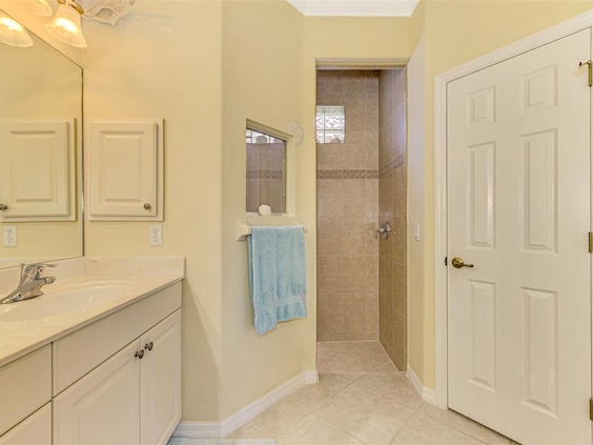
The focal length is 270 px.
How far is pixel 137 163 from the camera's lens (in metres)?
1.48

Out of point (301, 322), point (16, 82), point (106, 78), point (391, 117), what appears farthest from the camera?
point (391, 117)

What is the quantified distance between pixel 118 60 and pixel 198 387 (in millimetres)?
1909

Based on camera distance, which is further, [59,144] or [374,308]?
[374,308]

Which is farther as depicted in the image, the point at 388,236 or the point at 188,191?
the point at 388,236

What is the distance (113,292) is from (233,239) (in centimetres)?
63

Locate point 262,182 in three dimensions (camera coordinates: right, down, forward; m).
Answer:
(-0.23, -0.27, 1.81)

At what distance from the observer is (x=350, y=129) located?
2.81 metres

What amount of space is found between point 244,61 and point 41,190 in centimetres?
130

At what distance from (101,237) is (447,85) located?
2.29 m

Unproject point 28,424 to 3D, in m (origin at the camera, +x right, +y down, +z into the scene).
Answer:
(-0.68, 0.52, 0.68)

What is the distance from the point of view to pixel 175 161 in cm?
150

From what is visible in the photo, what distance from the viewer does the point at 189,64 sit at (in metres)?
1.50

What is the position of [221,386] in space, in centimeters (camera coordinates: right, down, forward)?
(-43, 93, 150)

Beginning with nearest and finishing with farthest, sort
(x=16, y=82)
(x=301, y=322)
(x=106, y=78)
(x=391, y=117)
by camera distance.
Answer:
(x=16, y=82) < (x=106, y=78) < (x=301, y=322) < (x=391, y=117)

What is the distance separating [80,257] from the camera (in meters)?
1.48

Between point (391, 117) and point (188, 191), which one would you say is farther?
point (391, 117)

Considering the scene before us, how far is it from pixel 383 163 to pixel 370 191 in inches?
12.3

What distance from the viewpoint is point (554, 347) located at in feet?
4.37

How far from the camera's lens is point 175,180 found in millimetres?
1502

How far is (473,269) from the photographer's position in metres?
1.59

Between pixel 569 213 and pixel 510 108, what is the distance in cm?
61

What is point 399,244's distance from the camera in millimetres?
2243
